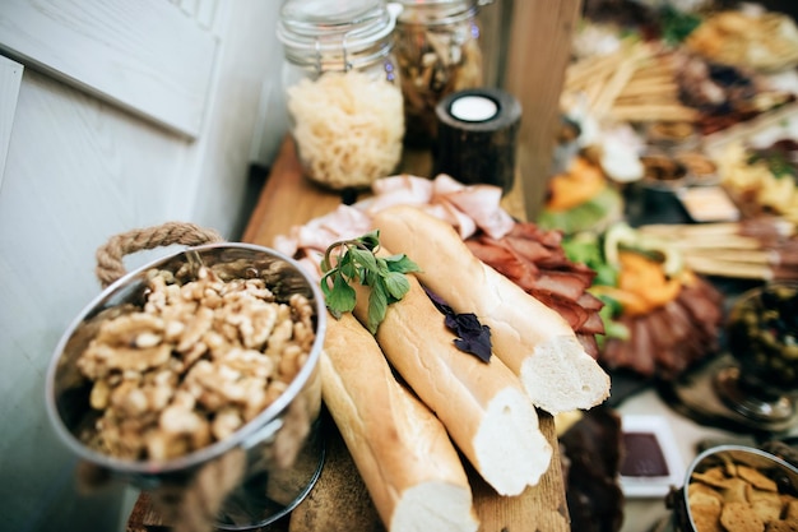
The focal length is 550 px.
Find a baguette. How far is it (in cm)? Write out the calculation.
Location: (464, 392)
Endpoints: (357, 285), (538, 481)
Span in the image = √((538 - 357)² + (481 - 285)²) = 267 px
Physical span ≈ 17.9 cm
Depth = focal length · physical span / span in the image = 550 · 17.9 / 267 = 36.9 cm
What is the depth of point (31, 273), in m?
0.416
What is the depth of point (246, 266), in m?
0.374
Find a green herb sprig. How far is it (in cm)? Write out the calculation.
Location: (366, 273)
Endpoints: (321, 271), (409, 283)
Span in the image = √((409 - 321)² + (283 - 271)²) = 89 px
Physical span ≈ 6.5 cm
Depth = focal length · physical span / span in the image = 550 · 6.5 / 89 = 40.2 cm
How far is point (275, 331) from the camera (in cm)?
33.0
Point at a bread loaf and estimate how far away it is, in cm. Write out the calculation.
Location: (499, 310)
Endpoints: (389, 208), (601, 402)
Span in the image = √((601 - 389)² + (402 - 208)²) = 287 px
Physical span ≈ 21.1 cm
Depth = focal length · physical span / span in the image = 550 · 21.1 / 287 = 40.4 cm
